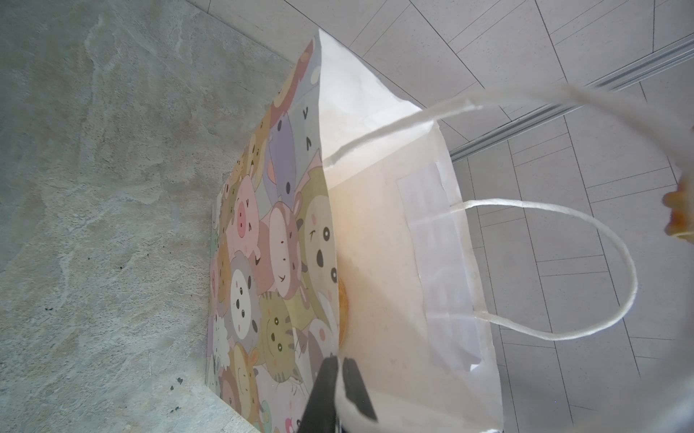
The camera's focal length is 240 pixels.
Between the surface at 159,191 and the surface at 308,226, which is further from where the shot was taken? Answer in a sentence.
Of the pair the surface at 308,226 and the surface at 159,191, the one farther out is the surface at 159,191.
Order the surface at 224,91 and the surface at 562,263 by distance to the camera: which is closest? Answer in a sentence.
Of the surface at 224,91 and the surface at 562,263, the camera is closer to the surface at 224,91.
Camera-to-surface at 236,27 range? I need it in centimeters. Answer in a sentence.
The distance from the camera to the surface at 236,27 comes out to 42.7 cm.
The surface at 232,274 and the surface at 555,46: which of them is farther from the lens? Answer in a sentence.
Of the pair the surface at 232,274 and the surface at 555,46, the one farther out is the surface at 555,46.
